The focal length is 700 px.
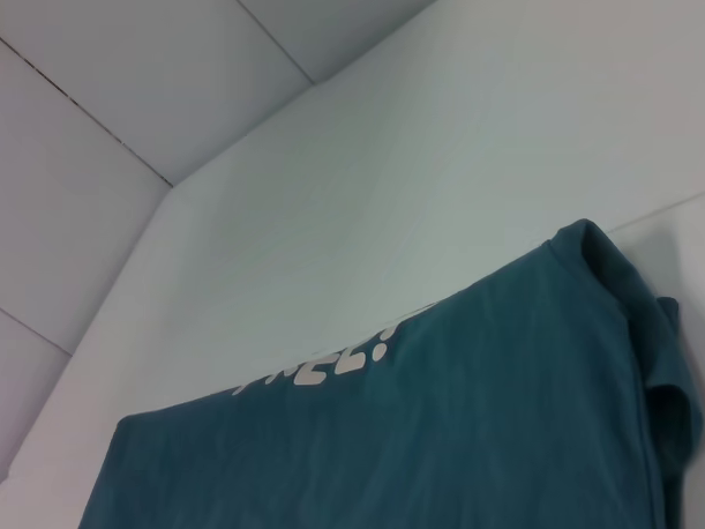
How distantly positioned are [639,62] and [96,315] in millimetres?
894

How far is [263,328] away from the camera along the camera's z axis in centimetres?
66.8

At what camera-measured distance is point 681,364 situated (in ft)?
1.024

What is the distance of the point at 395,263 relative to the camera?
575 mm

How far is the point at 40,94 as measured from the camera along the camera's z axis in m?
1.183

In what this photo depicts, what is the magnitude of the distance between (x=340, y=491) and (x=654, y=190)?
0.872 feet

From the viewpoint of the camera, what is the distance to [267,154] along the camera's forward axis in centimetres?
103.0

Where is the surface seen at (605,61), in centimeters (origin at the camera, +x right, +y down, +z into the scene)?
(19.7, -15.8, 54.7)

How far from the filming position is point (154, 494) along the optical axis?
1.977 feet

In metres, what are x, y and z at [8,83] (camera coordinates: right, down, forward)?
(-0.552, -0.290, 1.147)

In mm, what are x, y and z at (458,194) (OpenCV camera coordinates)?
(87, -57, 574)

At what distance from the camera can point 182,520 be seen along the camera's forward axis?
548mm

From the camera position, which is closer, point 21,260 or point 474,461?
point 474,461

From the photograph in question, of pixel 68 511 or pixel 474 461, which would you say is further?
pixel 68 511

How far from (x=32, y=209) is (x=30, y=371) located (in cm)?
25.7

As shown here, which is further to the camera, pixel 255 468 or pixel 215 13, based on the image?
pixel 215 13

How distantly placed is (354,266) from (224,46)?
586 mm

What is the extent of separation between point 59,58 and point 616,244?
102.6 cm

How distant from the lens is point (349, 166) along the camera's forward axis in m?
0.779

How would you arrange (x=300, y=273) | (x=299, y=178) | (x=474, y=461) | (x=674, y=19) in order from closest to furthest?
(x=474, y=461) → (x=674, y=19) → (x=300, y=273) → (x=299, y=178)

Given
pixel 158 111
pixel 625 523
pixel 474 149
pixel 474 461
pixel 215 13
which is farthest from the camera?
pixel 158 111

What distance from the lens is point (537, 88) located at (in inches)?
23.45

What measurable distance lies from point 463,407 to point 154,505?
1.054 ft
